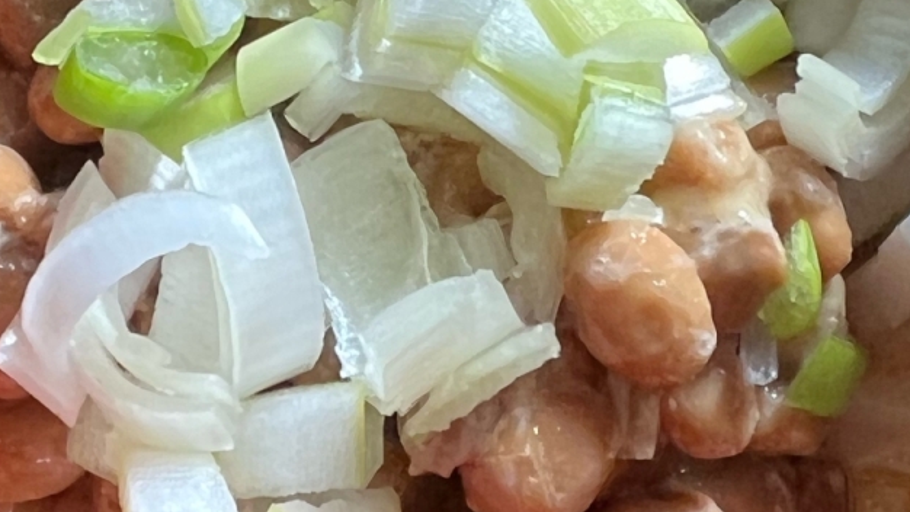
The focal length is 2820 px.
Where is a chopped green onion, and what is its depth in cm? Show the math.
Position in the image: (124, 58)
Opposite edges: (39, 64), (226, 47)
Size in pixels = sqrt((226 - 39)^2 + (64 - 47)^2) = 188 px
Actual size ≈ 1.2 cm
Distance from the camera = focal length * actual size / size in pixels = 2820 * 1.2 / 188 = 18.0 cm
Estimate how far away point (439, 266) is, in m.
0.183
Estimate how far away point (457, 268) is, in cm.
18.4
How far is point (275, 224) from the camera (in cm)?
18.0
